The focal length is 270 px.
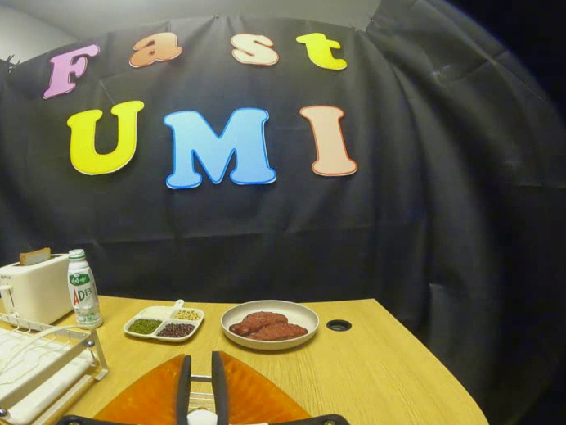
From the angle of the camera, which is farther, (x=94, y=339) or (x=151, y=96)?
(x=151, y=96)

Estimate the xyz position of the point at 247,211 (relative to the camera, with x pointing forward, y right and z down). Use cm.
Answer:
(81.6, -10.8, -0.3)

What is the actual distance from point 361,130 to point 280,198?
416mm

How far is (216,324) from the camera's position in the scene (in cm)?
52.4

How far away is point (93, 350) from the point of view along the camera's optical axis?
0.872 ft

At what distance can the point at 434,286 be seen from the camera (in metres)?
0.778

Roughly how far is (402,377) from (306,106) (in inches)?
35.06

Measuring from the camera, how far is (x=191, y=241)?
0.779 metres

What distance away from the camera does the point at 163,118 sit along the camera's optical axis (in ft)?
2.548

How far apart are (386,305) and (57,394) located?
97.7 cm

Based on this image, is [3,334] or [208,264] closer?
[3,334]

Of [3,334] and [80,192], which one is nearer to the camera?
[3,334]

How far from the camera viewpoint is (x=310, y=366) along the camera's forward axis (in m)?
0.367

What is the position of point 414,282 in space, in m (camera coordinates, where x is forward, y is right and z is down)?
(0.850, 0.487, 0.254)

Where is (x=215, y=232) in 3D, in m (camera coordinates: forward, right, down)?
(0.795, -0.204, 0.070)

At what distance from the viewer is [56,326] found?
1.248ft

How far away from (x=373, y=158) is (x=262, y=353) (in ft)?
2.527

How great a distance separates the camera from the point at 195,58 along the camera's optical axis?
0.810 metres

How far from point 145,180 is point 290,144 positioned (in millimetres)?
479

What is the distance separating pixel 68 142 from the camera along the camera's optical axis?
0.701 metres

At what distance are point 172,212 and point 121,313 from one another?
0.381 m
